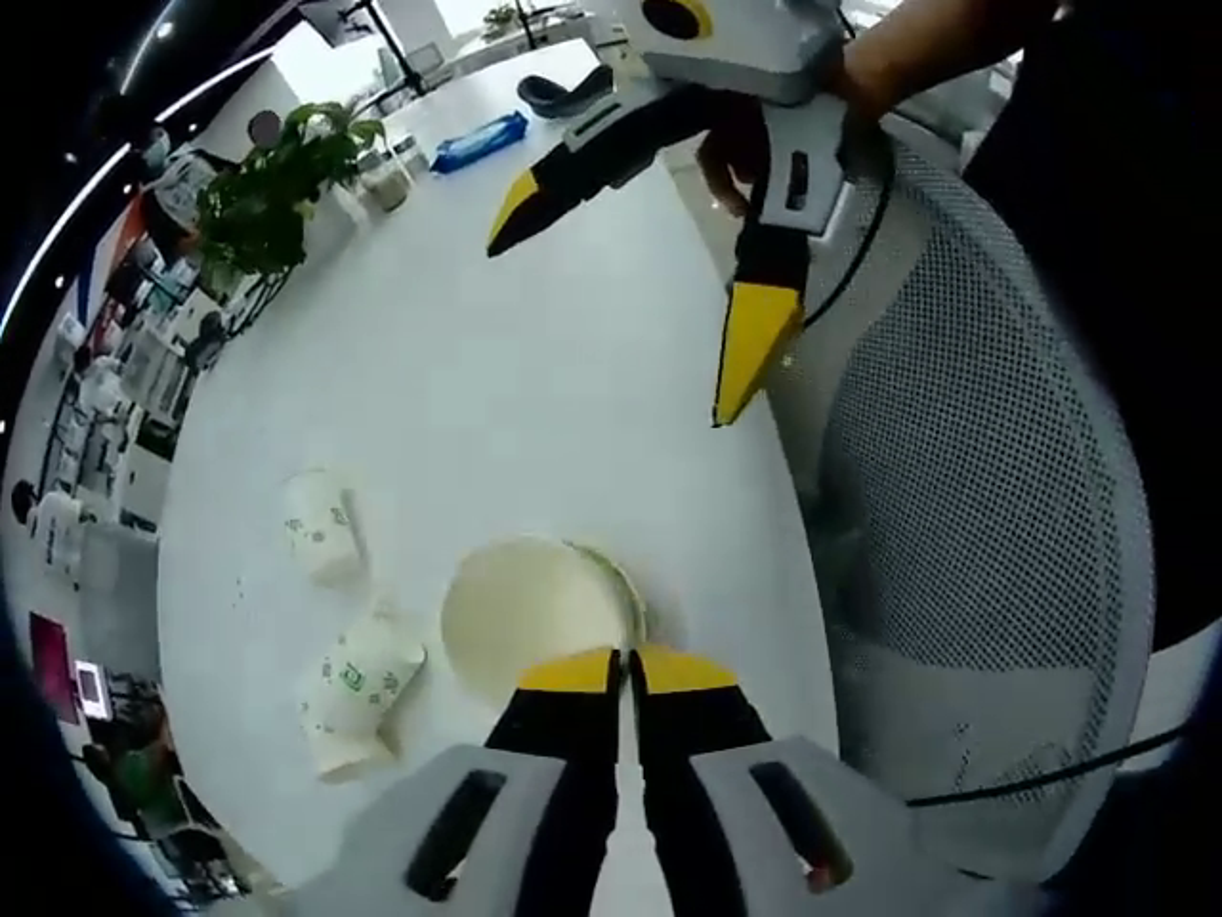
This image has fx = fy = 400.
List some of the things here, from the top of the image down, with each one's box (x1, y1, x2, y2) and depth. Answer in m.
1. blue plastic packet: [432, 111, 529, 174], 0.487 m
2. glass jar: [391, 134, 430, 181], 0.485 m
3. glass jar: [357, 151, 411, 212], 0.474 m
4. white paper cup: [284, 468, 363, 586], 0.244 m
5. white paper cup: [441, 537, 645, 709], 0.124 m
6. white paper cup: [300, 600, 426, 779], 0.183 m

